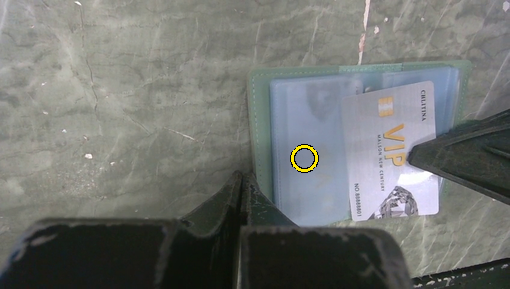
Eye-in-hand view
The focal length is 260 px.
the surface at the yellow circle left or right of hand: right
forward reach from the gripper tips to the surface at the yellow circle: 10mm
